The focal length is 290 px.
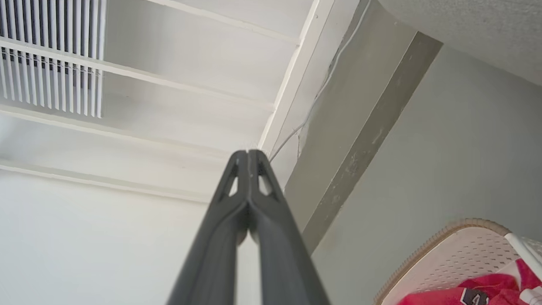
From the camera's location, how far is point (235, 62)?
0.987 metres

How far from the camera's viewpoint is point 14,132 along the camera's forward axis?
84.0 cm

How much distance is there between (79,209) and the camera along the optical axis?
2.893 ft

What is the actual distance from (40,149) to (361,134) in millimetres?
991

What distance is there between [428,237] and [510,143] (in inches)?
8.78

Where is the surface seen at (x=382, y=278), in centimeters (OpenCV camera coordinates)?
(25.0, 28.5, 69.1)

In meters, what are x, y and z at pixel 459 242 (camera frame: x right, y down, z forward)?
(0.250, 0.119, 0.411)

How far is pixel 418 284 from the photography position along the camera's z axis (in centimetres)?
46.9

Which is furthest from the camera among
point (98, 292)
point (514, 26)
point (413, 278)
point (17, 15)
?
point (98, 292)

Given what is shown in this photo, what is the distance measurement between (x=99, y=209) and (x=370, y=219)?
32.51 inches

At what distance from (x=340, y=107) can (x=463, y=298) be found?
54.2cm

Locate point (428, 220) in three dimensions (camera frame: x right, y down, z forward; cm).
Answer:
(30.8, 13.2, 60.3)

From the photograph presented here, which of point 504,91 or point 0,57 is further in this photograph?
point 0,57

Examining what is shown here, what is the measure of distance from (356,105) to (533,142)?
0.381 meters

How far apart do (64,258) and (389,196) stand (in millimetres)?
961

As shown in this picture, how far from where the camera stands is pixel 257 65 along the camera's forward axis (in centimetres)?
100.5

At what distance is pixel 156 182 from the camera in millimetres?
972

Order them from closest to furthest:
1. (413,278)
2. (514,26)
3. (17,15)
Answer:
(514,26)
(413,278)
(17,15)

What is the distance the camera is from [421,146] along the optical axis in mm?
652

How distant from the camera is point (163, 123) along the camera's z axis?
1017mm

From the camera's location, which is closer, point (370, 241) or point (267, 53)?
point (370, 241)

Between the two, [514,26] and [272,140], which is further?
[272,140]

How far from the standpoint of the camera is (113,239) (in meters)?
0.900
